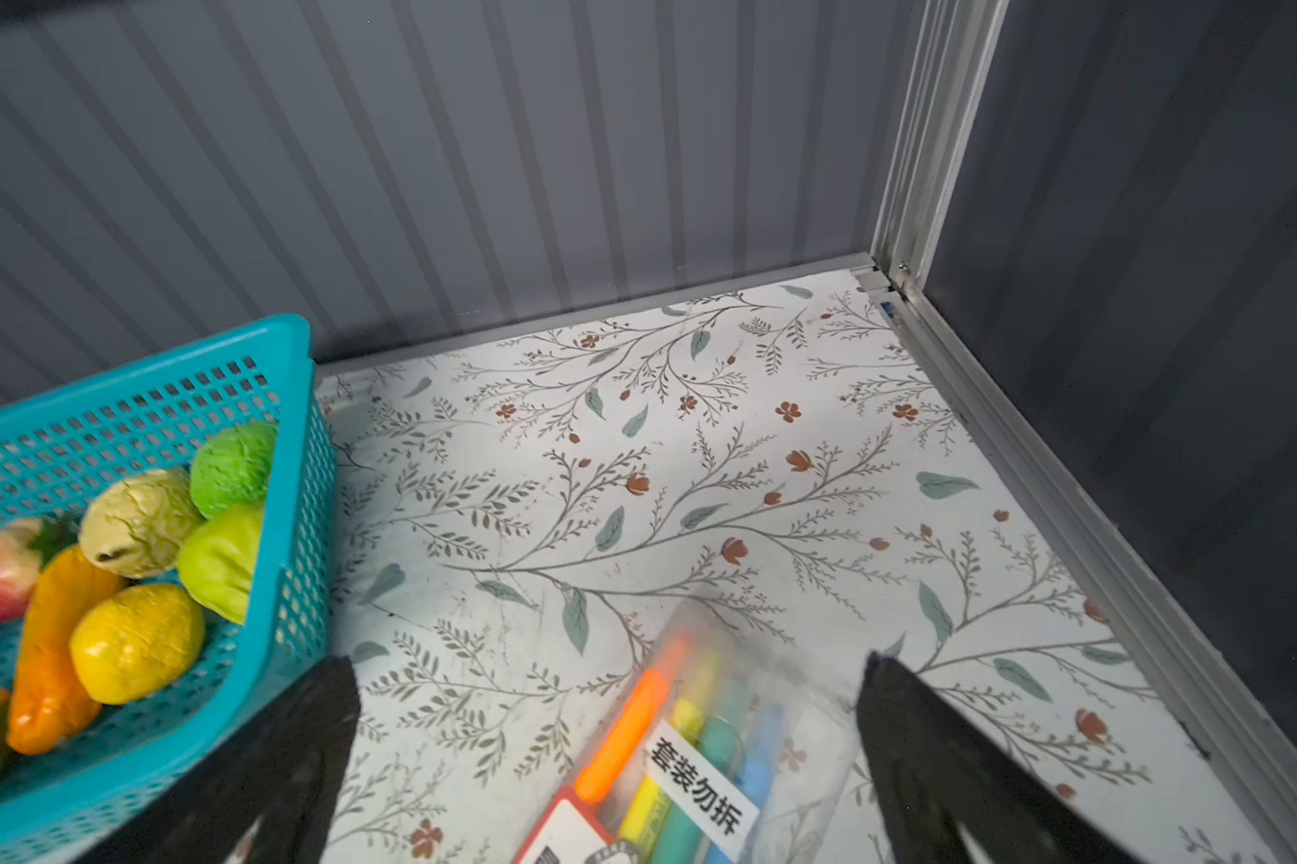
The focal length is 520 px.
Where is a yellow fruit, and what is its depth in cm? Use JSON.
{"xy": [140, 637], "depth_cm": 29.0}
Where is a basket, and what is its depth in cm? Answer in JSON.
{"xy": [32, 457], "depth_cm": 36.0}
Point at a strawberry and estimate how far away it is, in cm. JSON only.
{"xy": [12, 557], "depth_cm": 34.1}
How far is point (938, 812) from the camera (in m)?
0.081
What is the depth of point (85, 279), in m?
0.444
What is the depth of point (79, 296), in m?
0.454
